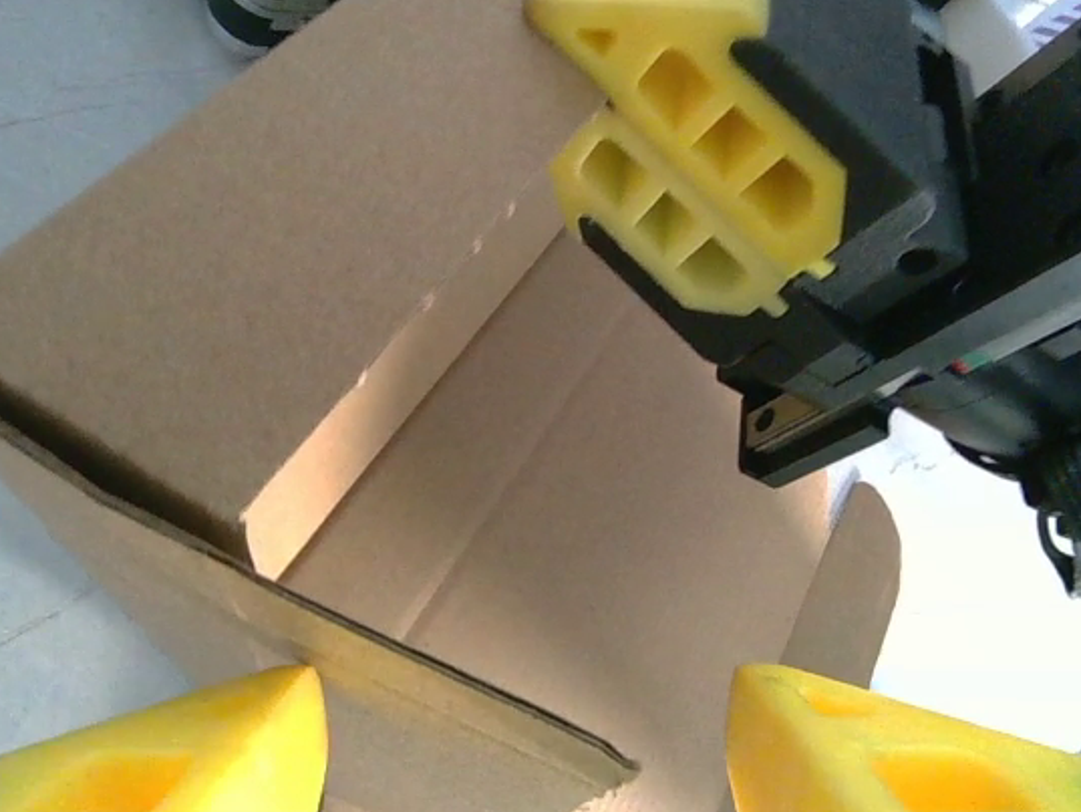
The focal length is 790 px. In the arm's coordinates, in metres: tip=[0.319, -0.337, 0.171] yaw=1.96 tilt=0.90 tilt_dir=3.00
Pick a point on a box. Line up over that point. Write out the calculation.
Box: pixel (313, 377)
Going straight down, the gripper lands at: (528, 709)
Error right in the picture ~ -0.029 m
Error up in the picture ~ 0.036 m
Picture right, in the arm's axes = (cos(yaw), sin(yaw)) = (cos(1.96), sin(1.96)) = (-0.379, 0.925)
Picture up, in the arm's axes = (-sin(yaw), cos(yaw)) = (-0.925, -0.379)
Move = error right * picture right + error up * picture up = -0.029 * (-0.379, 0.925) + 0.036 * (-0.925, -0.379) = (-0.022, -0.040) m
Target = tip + move = (0.319, -0.337) + (-0.022, -0.040) = (0.297, -0.377) m
Length of the move = sqrt((-0.022)**2 + (-0.040)**2) = 0.046 m
Lined up already (within 0.02 m)? 0.046 >= 0.02, so no
